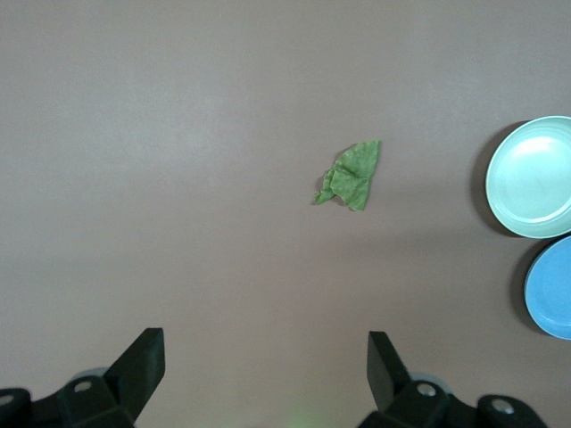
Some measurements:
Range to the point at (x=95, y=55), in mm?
545 mm.
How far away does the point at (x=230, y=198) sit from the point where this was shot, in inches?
23.1 in.
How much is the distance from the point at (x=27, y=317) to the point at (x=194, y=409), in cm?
35.3 cm.
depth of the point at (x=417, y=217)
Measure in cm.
59.3 cm.
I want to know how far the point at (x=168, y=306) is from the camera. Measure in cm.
62.3 cm.
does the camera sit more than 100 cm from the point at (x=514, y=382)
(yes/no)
No.
